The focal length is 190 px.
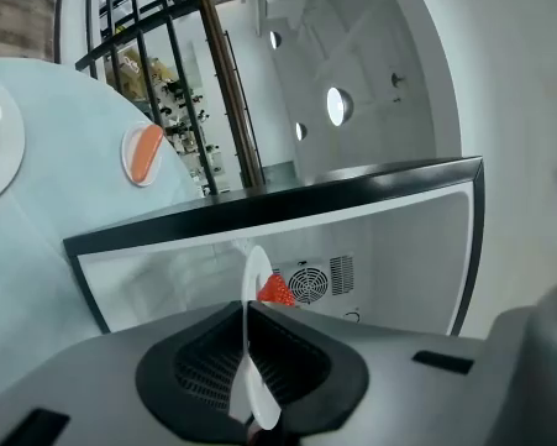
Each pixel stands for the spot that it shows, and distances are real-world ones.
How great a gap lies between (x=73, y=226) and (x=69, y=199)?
0.038 metres

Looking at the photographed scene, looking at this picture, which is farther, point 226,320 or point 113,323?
point 113,323

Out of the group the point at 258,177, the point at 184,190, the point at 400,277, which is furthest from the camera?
the point at 258,177

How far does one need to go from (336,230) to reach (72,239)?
39.0 cm

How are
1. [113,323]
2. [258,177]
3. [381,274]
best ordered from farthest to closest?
[258,177], [381,274], [113,323]

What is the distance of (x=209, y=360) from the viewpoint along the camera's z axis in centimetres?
7.1

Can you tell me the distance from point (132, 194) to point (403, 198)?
16.06 inches

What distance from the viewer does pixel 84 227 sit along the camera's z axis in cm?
17.5

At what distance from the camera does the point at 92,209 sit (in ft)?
0.627

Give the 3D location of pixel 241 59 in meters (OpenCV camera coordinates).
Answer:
(-0.846, -4.544, 4.059)

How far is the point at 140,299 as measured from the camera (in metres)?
0.212

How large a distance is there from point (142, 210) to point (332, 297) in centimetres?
43.4

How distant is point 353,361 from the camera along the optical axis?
56 mm

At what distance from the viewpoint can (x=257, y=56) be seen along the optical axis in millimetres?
4042

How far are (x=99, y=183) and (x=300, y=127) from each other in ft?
17.079

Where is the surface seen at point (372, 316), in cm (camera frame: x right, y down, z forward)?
(20.9, 20.4, 38.1)

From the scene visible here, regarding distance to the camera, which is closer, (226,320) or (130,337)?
(130,337)

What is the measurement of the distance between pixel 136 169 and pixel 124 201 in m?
0.068

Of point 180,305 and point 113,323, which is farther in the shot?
point 180,305

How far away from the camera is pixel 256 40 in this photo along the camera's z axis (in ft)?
12.557

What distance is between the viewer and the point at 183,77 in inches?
24.91

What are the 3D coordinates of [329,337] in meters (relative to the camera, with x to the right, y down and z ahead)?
(0.022, 0.046, 0.071)

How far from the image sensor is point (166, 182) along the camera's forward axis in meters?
0.427
